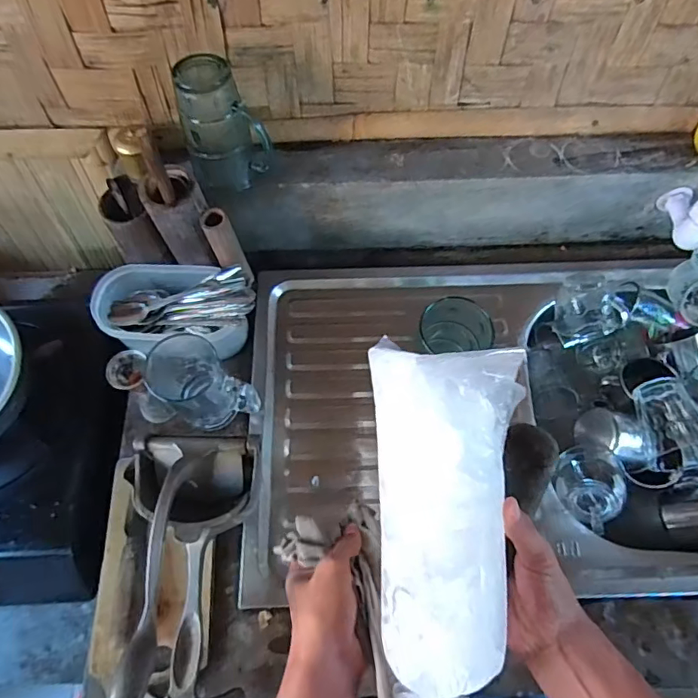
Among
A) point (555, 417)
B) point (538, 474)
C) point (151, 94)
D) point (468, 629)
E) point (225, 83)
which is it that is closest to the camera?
point (468, 629)

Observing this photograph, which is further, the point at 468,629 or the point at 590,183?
the point at 590,183

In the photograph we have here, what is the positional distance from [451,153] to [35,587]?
71.2 cm

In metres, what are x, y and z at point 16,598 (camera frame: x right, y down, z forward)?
(-0.394, 0.295, 0.600)

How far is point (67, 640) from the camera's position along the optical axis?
60.5 cm

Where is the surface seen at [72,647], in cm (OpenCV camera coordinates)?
(-33.0, 35.6, 60.5)

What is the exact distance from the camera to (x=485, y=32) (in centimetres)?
54.0

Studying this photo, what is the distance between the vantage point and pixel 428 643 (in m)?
0.341

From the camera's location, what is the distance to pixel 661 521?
0.580 meters

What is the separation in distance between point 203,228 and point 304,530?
32.9 centimetres

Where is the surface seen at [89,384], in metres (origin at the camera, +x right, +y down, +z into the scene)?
(-0.309, 0.042, 0.603)

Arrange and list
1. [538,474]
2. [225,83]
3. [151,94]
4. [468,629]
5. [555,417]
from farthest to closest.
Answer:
[555,417]
[151,94]
[225,83]
[538,474]
[468,629]

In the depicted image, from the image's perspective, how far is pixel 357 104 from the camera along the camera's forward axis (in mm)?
598

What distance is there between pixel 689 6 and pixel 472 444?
522 mm

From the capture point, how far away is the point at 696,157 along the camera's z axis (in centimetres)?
60.3

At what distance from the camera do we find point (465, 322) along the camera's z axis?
0.550 metres

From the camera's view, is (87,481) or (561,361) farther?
(561,361)

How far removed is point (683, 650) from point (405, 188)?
0.560 m

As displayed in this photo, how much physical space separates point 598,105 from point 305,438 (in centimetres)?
53.1

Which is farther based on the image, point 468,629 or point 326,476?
point 326,476

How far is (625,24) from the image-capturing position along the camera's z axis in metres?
0.536

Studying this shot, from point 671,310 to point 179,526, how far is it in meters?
0.613

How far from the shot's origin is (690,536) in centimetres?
56.4
